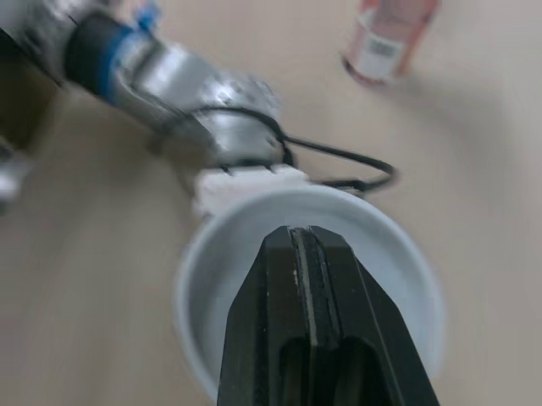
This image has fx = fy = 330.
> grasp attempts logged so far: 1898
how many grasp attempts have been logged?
1898 grasp attempts
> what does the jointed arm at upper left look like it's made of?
It looks like mostly silvery metal, with some black and blue parts.
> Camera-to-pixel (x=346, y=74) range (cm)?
34.5
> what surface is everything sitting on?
A plain beige tabletop
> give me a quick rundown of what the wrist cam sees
A dark gripper points in from the bottom, over a round white dish on a beige surface. A silvery robot arm with a black cable comes in from the upper left, and a pinkish-red container with a white label stands near the top right. The view is quite blurry beyond the gripper.
